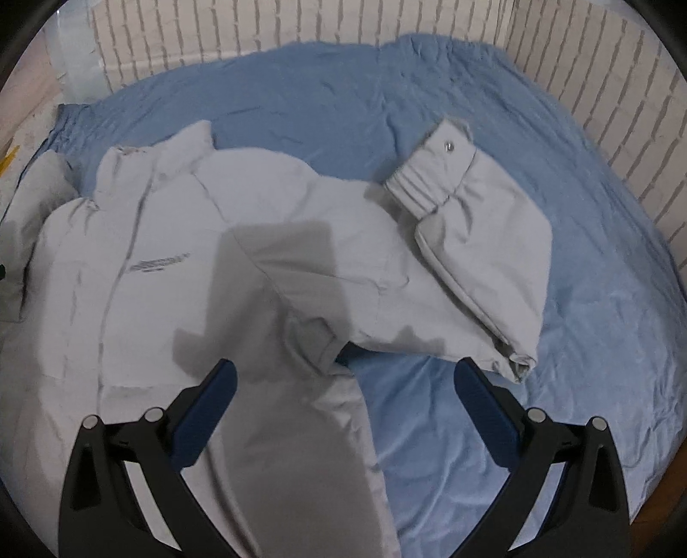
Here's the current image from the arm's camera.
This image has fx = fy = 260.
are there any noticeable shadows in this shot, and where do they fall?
yes, there are soft dark shadows falling across the pale garment.

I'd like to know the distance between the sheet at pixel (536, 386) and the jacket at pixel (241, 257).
29.9cm

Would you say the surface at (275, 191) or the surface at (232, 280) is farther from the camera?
The surface at (275, 191), I'd say.

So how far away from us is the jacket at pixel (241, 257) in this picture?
The jacket at pixel (241, 257) sits about 21.2cm away.

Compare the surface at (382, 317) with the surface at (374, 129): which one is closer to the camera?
the surface at (382, 317)

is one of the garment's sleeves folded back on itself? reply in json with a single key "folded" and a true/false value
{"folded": true}

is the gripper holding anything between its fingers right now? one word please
no

